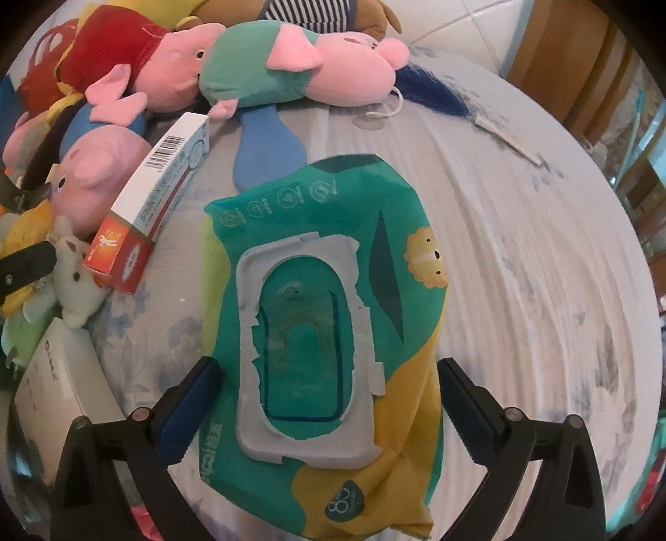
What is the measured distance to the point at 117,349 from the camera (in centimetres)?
11.6

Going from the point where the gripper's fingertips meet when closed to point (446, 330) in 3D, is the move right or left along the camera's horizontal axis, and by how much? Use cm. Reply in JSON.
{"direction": "right", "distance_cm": 6.3}

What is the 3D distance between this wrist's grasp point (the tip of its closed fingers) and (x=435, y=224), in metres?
0.103

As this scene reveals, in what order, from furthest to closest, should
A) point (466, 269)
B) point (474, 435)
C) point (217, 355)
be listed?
point (466, 269), point (217, 355), point (474, 435)

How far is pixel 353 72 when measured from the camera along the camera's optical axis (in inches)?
6.03

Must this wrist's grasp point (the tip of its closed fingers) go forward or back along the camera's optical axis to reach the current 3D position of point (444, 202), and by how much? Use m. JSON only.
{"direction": "forward", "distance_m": 0.031}

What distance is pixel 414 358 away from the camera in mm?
79

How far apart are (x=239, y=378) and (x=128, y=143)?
185mm

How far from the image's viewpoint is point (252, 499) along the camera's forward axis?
7.0 cm

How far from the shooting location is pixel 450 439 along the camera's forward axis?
0.104 m

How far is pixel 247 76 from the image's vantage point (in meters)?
0.149

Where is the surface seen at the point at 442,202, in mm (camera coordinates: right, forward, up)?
(79, 160, 57)

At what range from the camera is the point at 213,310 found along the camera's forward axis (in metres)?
0.112

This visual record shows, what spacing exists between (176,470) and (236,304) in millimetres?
101

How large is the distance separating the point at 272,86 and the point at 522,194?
0.235 metres

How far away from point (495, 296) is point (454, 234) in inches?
1.90

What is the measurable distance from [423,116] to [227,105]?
0.610 feet

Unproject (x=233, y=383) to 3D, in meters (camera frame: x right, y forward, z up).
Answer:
(-0.040, 0.098, -0.042)

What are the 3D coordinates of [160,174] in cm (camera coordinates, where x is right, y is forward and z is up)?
(-10.4, 12.4, 6.8)

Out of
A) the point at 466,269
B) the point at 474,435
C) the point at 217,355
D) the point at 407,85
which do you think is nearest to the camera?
the point at 474,435

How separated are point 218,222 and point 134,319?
83mm

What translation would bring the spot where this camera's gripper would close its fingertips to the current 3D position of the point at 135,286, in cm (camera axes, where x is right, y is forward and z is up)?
(-12.5, 0.2, 3.5)

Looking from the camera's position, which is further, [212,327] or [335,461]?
[212,327]

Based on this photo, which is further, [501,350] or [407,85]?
[407,85]

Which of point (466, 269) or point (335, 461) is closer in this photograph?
point (335, 461)

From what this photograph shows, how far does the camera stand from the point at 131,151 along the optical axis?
12.9 centimetres

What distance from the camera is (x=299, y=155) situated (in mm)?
165
